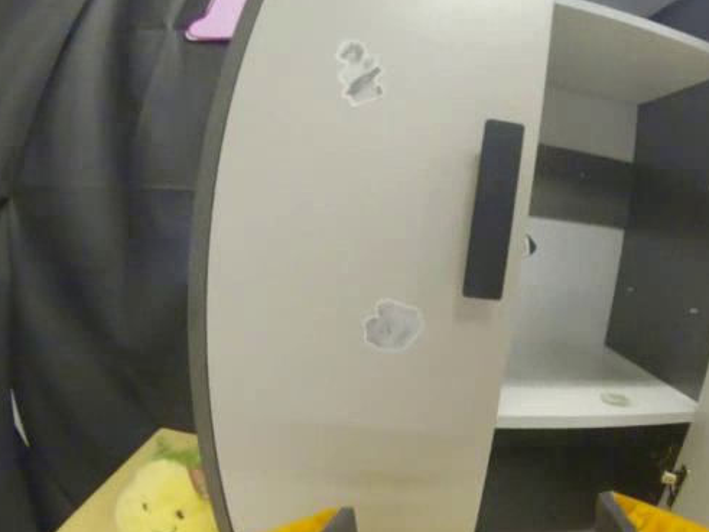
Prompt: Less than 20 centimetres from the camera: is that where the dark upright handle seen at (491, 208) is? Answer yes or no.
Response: no

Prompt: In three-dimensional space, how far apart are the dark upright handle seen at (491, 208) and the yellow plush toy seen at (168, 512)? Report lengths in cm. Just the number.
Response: 52.5

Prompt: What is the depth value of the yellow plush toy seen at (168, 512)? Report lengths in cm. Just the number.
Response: 45.4

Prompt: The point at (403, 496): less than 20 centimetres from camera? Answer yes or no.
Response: no

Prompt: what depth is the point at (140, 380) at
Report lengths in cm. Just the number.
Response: 95.7

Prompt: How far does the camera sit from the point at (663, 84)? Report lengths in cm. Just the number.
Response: 46.5

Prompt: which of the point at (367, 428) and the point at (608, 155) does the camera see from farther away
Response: point at (608, 155)

